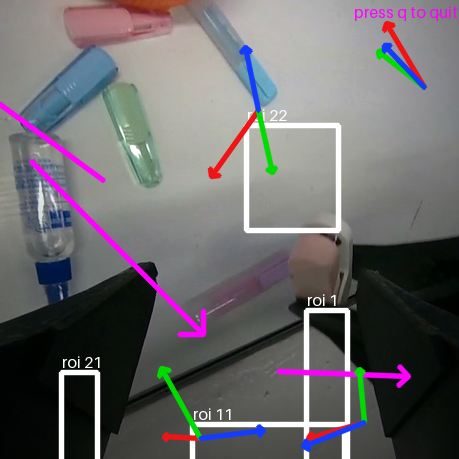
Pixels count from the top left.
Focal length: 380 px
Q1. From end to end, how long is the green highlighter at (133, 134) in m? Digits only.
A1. 0.086

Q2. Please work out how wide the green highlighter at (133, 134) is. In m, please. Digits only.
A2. 0.026

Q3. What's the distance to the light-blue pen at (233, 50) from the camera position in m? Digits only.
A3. 0.347

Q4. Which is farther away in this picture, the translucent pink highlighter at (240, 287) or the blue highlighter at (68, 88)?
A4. translucent pink highlighter

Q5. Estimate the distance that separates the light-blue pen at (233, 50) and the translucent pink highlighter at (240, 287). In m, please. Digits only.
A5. 0.224

